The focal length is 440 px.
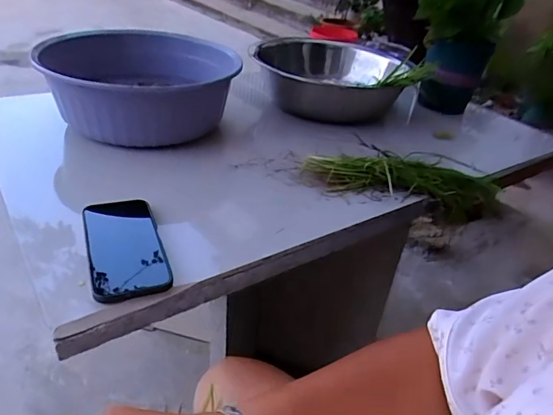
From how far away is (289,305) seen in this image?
3.321ft

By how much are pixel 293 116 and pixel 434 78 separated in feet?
1.011

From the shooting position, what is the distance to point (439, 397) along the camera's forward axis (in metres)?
0.361

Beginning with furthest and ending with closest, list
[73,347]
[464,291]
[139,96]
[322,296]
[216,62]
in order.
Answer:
[464,291], [322,296], [216,62], [139,96], [73,347]

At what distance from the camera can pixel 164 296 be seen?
0.446m

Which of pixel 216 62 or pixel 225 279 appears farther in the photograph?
pixel 216 62

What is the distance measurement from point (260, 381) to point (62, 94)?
0.488 meters

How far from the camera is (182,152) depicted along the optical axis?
0.687m

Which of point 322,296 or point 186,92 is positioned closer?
point 186,92

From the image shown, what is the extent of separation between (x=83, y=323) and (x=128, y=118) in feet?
1.107

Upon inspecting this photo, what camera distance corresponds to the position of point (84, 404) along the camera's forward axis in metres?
1.057

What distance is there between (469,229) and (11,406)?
1.585m

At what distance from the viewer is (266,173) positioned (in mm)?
667

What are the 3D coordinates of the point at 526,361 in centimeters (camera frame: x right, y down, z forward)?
(16.7, 10.3, 29.5)

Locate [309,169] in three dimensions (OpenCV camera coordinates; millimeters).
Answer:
(49, -58, 669)

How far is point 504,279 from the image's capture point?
1.668 m

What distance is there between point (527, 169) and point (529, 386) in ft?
2.250

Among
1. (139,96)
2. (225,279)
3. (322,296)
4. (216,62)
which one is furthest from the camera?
(322,296)

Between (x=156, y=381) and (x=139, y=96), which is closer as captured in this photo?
(x=139, y=96)

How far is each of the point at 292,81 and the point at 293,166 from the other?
21.0 centimetres

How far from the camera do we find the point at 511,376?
0.300 metres

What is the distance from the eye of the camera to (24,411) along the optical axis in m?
1.013

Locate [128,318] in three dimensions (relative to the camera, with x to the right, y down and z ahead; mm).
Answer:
(-144, 108, 431)
